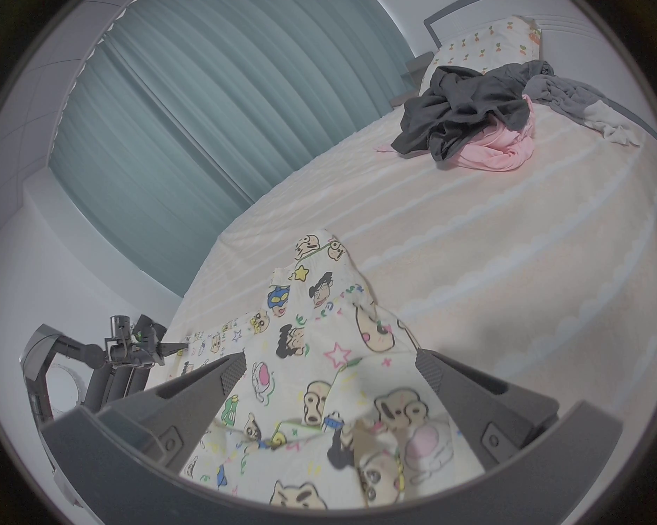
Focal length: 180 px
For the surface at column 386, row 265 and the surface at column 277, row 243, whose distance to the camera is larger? The surface at column 277, row 243 is further away.
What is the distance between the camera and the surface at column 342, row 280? Looks like 199 mm.
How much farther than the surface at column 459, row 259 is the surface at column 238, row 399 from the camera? 36 mm more distance.
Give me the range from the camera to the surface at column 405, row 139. Around 310 mm.
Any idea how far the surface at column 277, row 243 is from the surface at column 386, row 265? ~315 mm
